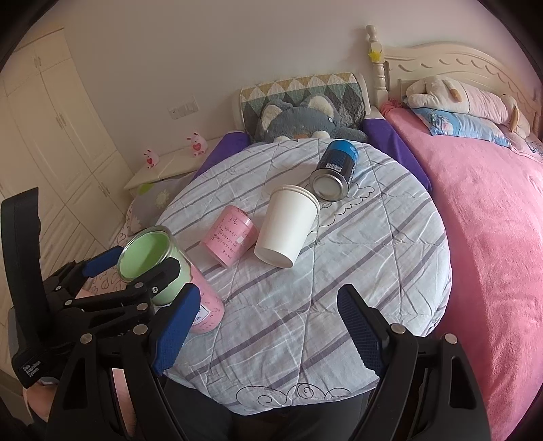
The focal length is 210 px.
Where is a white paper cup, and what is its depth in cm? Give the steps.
Pixel: (293, 209)
Edge pixels: (275, 266), (299, 187)
Span in the image = √((299 - 275)² + (266 - 187)²) = 83 px
Physical span ≈ 10.6 cm
Depth = focal length × physical span / span in the image = 210 × 10.6 / 83 = 26.8 cm
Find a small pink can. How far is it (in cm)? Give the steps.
Pixel: (232, 233)
Edge pixels: (212, 254), (248, 217)
Span in the image = √((248 - 212)² + (254 - 217)²) = 52 px
Physical span ≈ 6.8 cm
Depth = focal length × physical span / span in the image = 210 × 6.8 / 52 = 27.5 cm
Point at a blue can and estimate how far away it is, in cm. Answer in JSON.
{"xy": [331, 178], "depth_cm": 29.6}
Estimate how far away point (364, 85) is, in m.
0.819
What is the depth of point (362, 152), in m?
0.400
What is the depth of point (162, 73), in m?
1.022
